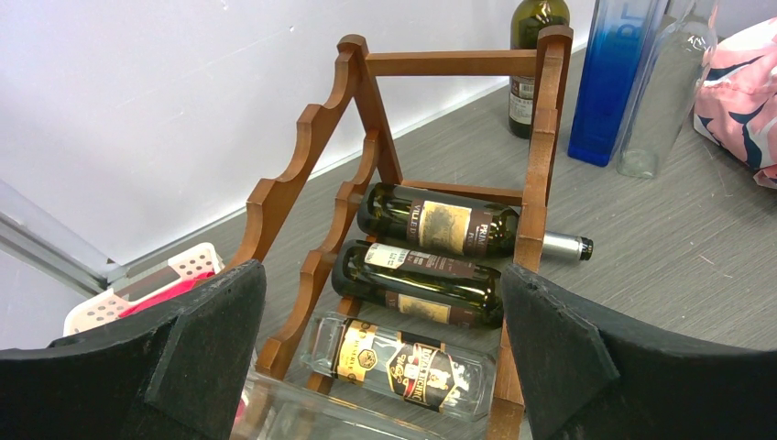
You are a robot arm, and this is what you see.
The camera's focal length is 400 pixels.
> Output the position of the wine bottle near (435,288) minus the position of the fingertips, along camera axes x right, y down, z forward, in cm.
[5.4, 5.4, 28.3]
